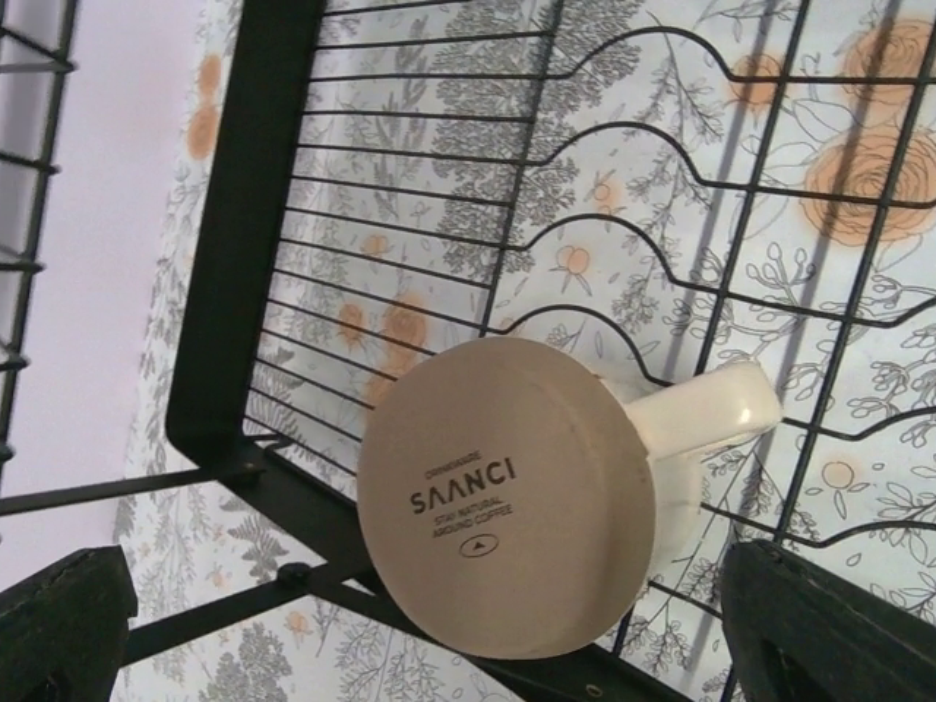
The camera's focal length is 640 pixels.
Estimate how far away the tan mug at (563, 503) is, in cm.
16.9
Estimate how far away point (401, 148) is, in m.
0.337
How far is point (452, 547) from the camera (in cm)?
17.9
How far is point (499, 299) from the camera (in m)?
0.296
